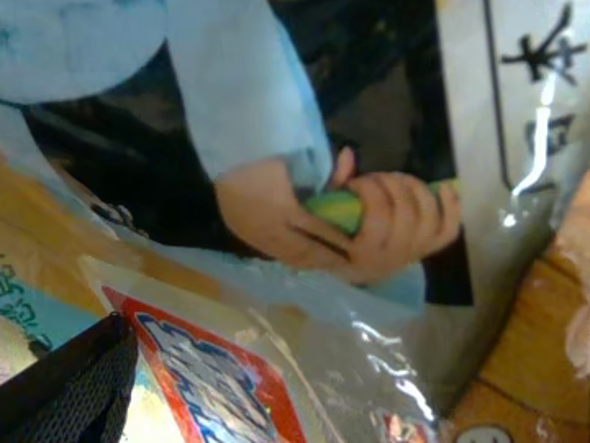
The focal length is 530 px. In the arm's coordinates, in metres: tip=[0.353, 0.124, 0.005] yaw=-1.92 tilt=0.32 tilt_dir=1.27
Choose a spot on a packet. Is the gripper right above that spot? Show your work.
Packet: at (210, 87)
Going straight down, the gripper lands at: (318, 346)
Gap right in the picture ~ -0.013 m
Gap up in the picture ~ 0.050 m
Picture right, in the arm's axes = (cos(yaw), sin(yaw)) = (cos(-1.92), sin(-1.92)) = (-0.342, -0.940)
Picture up, in the arm's axes = (-sin(yaw), cos(yaw)) = (0.940, -0.342)
Move = gap right * picture right + gap up * picture up = -0.013 * (-0.342, -0.940) + 0.050 * (0.940, -0.342) = (0.051, -0.005) m
Target = tip + move = (0.353, 0.124) + (0.051, -0.005) = (0.404, 0.119) m
Length of the move = sqrt(0.051**2 + (-0.005)**2) = 0.051 m
Lined up (within 0.02 m)? 0.051 >= 0.02, so no
